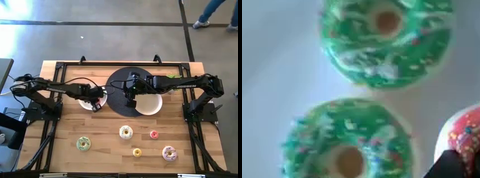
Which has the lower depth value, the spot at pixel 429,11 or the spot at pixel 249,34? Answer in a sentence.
Between the spot at pixel 429,11 and the spot at pixel 249,34, the one more in the foreground is the spot at pixel 429,11.
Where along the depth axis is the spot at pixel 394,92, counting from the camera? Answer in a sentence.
Relative to the camera, the spot at pixel 394,92 sits at a depth of 141 mm.
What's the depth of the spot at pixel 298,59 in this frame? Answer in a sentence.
The spot at pixel 298,59 lies at roughly 156 mm from the camera.
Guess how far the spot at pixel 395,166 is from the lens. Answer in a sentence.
The depth of the spot at pixel 395,166 is 125 mm.
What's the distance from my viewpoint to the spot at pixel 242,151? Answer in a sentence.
The distance from the camera to the spot at pixel 242,151 is 160 mm.
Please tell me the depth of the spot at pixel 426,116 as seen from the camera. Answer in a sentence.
Seen from the camera, the spot at pixel 426,116 lies at a depth of 136 mm.
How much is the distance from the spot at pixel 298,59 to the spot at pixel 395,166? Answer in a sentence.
A string stretched from the spot at pixel 298,59 to the spot at pixel 395,166 would measure 61 mm.
